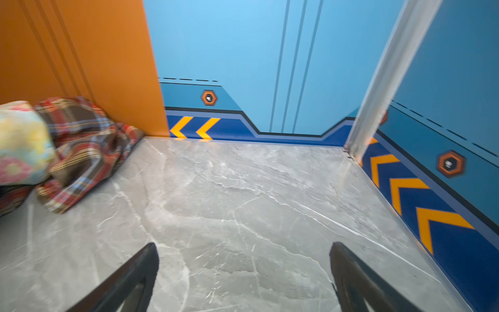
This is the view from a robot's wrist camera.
[request] Quick check: fingertips to the hexagon emblem at (451,164), along the approach axis, how far? Measure in inches. Roughly is fine. Spell it out.
[reply] Eight inches.
[request] Work out how far left or right the hexagon emblem at (451,164) is from the claw. Measure in inches. Roughly is fine. Spell it out.
[reply] Right by fifteen inches.
[request] Distance from the jaw tips to the red-brown plaid cloth at (94,142) along the approach axis? Measure in inches. Roughly is fine. Spell it out.
[reply] Eleven inches.
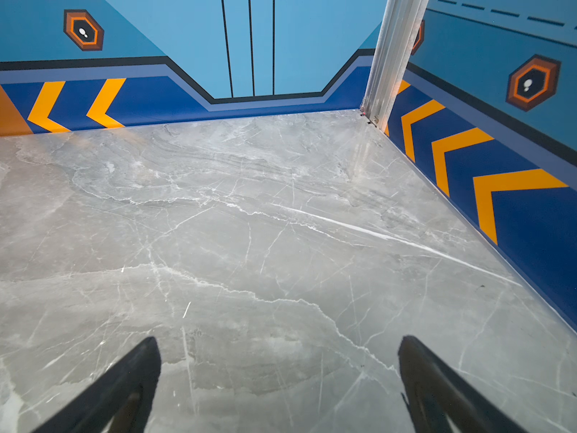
[request] Quick check: fingertips to the hexagon emblem at (533,80), along the approach axis, how far? Measure in inches. Roughly is fine. Spell it out.
[reply] Eight inches.
[request] Work out how far left or right the hexagon emblem at (533,80) is from the claw. Measure in inches. Roughly is fine. Spell it out.
[reply] Right by ten inches.
